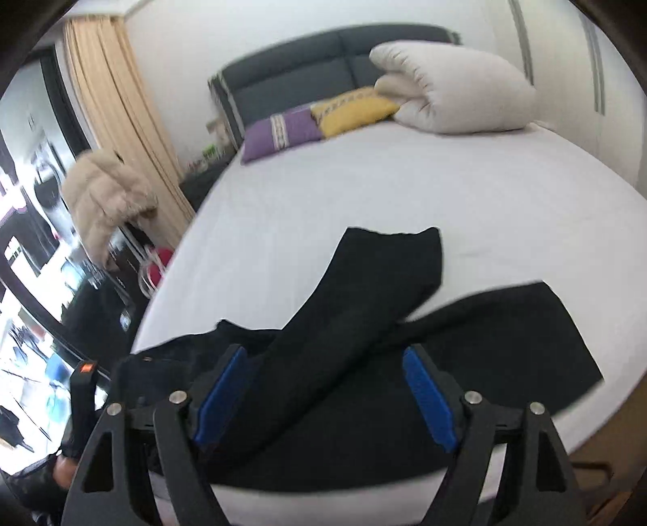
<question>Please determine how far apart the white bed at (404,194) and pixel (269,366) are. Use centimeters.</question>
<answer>46.1</answer>
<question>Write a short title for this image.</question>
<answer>Black Garment on a Bed</answer>
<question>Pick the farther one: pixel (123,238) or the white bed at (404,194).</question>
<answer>pixel (123,238)</answer>
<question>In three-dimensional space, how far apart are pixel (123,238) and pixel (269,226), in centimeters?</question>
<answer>131.9</answer>
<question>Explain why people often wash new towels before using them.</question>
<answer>Washing removes leftover dye, lint and finishing chemicals, which helps the towels absorb water better.</answer>
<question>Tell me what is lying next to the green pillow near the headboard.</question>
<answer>There is no green pillow there; the two small pillows by the headboard are purple and yellow.</answer>
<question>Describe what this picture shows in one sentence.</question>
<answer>A gripper with two blue-padded jaws is held over a bed where a black garment lies spread out, with pillows and a folded duvet near the headboard.</answer>
